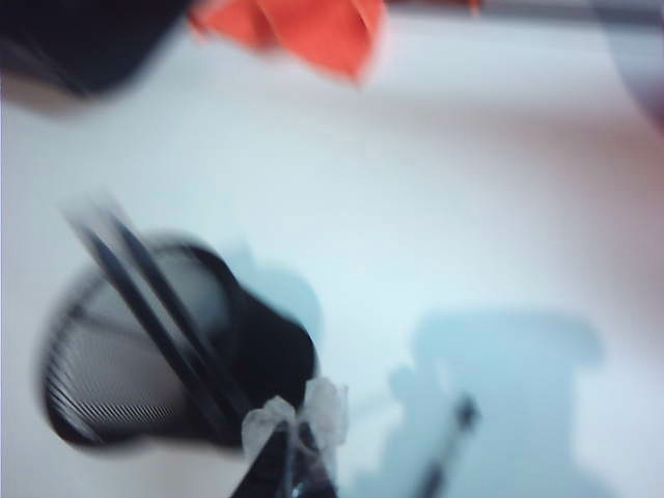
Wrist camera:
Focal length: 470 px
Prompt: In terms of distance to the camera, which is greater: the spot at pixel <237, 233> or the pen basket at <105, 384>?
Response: The spot at pixel <237, 233>

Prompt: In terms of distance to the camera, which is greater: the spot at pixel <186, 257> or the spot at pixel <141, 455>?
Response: The spot at pixel <141, 455>

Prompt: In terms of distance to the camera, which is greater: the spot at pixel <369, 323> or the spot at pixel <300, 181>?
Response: The spot at pixel <300, 181>

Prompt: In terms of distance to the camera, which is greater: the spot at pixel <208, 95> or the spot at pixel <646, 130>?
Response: The spot at pixel <208, 95>

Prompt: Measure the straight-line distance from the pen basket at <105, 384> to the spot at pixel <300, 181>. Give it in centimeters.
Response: Approximately 18.0 centimetres

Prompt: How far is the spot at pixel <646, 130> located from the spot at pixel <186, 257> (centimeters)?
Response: Approximately 25.0 centimetres

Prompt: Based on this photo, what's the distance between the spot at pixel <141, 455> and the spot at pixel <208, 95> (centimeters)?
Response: Approximately 28.1 centimetres

